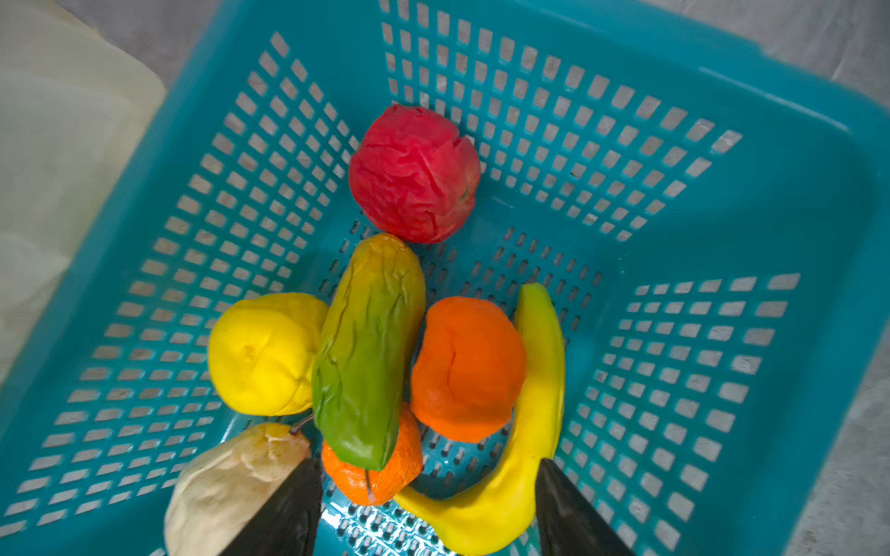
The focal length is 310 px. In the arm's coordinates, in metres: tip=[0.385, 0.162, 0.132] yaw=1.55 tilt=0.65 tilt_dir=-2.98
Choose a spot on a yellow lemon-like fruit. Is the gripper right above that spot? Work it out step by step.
Yellow lemon-like fruit: pixel (263, 353)
Spot straight below the gripper: (443, 429)
Error right in the picture: about -0.090 m
Error up in the picture: about 0.033 m
Picture right, in the arm's axes = (cos(yaw), sin(yaw)) = (cos(1.55), sin(1.55)) = (0.021, 1.000)
Picture up, in the arm's axes = (-sin(yaw), cos(yaw)) = (-1.000, 0.021)
Move = error right * picture right + error up * picture up = -0.090 * (0.021, 1.000) + 0.033 * (-1.000, 0.021) = (-0.035, -0.089) m
Target = tip + move = (0.385, 0.162) + (-0.035, -0.089) = (0.350, 0.073) m
Distance to move = sqrt((-0.035)^2 + (-0.089)^2) = 0.096 m
Lined up (within 0.02 m)? 0.096 >= 0.02, so no
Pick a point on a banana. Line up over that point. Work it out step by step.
Banana: pixel (534, 385)
Spot straight below the gripper: (443, 429)
Error right in the picture: about 0.047 m
Error up in the picture: about 0.016 m
Picture right, in the arm's axes = (cos(yaw), sin(yaw)) = (cos(1.55), sin(1.55)) = (0.021, 1.000)
Picture up, in the arm's axes = (-sin(yaw), cos(yaw)) = (-1.000, 0.021)
Move = error right * picture right + error up * picture up = 0.047 * (0.021, 1.000) + 0.016 * (-1.000, 0.021) = (-0.015, 0.047) m
Target = tip + move = (0.385, 0.162) + (-0.015, 0.047) = (0.370, 0.209) m
Distance to move = sqrt((-0.015)^2 + 0.047^2) = 0.049 m
Lined up before the move (within 0.02 m)? 0.049 >= 0.02, so no
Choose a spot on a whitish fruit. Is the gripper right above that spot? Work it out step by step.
Whitish fruit: pixel (225, 485)
Spot straight below the gripper: (443, 429)
Error right in the picture: about -0.111 m
Error up in the picture: about -0.028 m
Picture right, in the arm's axes = (cos(yaw), sin(yaw)) = (cos(1.55), sin(1.55)) = (0.021, 1.000)
Picture up, in the arm's axes = (-sin(yaw), cos(yaw)) = (-1.000, 0.021)
Move = error right * picture right + error up * picture up = -0.111 * (0.021, 1.000) + (-0.028) * (-1.000, 0.021) = (0.026, -0.112) m
Target = tip + move = (0.385, 0.162) + (0.026, -0.112) = (0.411, 0.050) m
Distance to move = sqrt(0.026^2 + (-0.112)^2) = 0.115 m
Lined up (within 0.02 m)? 0.115 >= 0.02, so no
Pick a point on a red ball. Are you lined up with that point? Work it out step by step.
Red ball: pixel (413, 172)
Spot straight below the gripper: (443, 429)
Error right in the picture: about -0.012 m
Error up in the picture: about 0.116 m
Picture right, in the arm's axes = (cos(yaw), sin(yaw)) = (cos(1.55), sin(1.55)) = (0.021, 1.000)
Picture up, in the arm's axes = (-sin(yaw), cos(yaw)) = (-1.000, 0.021)
Move = error right * picture right + error up * picture up = -0.012 * (0.021, 1.000) + 0.116 * (-1.000, 0.021) = (-0.116, -0.010) m
Target = tip + move = (0.385, 0.162) + (-0.116, -0.010) = (0.269, 0.152) m
Distance to move = sqrt((-0.116)^2 + (-0.010)^2) = 0.116 m
Lined up (within 0.02 m)? 0.116 >= 0.02, so no
